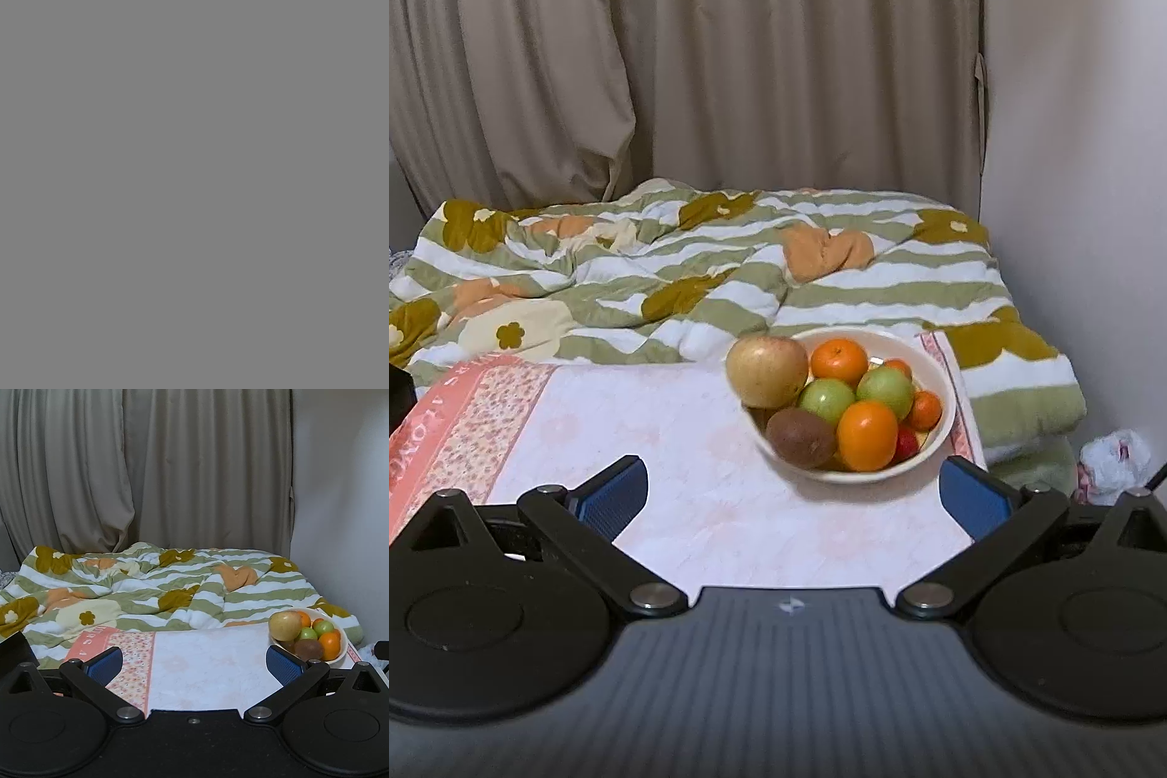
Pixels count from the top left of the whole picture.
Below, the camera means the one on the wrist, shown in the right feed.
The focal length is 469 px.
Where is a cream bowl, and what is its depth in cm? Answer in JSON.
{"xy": [937, 375], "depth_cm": 44.9}
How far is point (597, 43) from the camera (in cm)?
109.2
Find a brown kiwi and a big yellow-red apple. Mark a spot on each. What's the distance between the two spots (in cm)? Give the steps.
Brown kiwi: at (801, 438), depth ≈ 35.5 cm
Big yellow-red apple: at (766, 370), depth ≈ 38.6 cm
Difference in the image plane ≈ 5.8 cm
Depth difference = 38.6 - 35.5 = 3.1 cm
Distance = √(difference in the image plane² + depth difference²) = √(5.8² + 3.1²) = 6.6 cm
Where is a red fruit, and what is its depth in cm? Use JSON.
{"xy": [906, 444], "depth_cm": 38.9}
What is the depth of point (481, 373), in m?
0.526
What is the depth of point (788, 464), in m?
0.373
